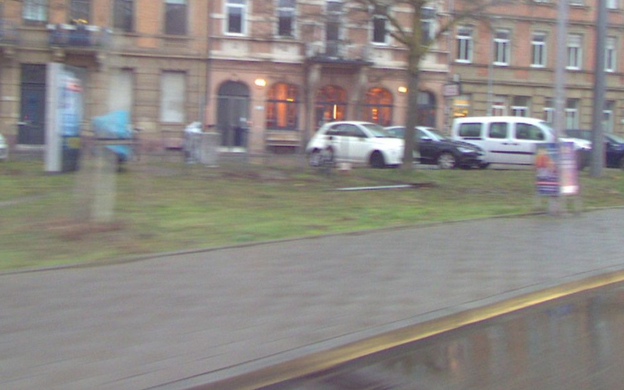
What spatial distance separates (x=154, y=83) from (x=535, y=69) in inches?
820

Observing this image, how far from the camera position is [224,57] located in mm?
31680

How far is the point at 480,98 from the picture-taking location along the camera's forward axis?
37.8m

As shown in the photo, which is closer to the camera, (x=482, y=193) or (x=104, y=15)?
(x=482, y=193)

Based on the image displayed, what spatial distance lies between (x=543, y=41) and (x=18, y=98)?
27780mm

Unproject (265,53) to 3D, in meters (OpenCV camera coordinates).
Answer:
(-2.25, -6.54, 32.61)

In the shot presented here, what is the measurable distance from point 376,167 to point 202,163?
5083 millimetres

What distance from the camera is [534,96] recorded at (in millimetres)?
39472

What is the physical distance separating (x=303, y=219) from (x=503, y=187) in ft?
27.8

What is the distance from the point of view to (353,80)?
34.7 metres

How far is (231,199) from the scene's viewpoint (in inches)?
476

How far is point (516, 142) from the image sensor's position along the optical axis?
79.3 feet

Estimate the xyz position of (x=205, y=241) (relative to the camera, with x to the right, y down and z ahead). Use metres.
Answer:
(-1.27, 0.54, 8.12)

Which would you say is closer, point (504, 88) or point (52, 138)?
point (52, 138)

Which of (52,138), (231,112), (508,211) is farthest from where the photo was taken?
(231,112)

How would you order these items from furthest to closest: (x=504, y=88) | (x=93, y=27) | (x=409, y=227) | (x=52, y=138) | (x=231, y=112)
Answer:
1. (x=504, y=88)
2. (x=231, y=112)
3. (x=93, y=27)
4. (x=52, y=138)
5. (x=409, y=227)

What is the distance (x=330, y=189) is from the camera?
1446 centimetres

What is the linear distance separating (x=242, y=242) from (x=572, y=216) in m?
6.64

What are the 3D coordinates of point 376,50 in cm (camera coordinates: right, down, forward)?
(311, -698, 3498)

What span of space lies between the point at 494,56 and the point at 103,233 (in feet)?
109

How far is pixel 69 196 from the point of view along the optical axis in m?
11.1

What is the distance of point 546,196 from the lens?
610 inches

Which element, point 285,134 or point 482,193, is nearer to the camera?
point 482,193
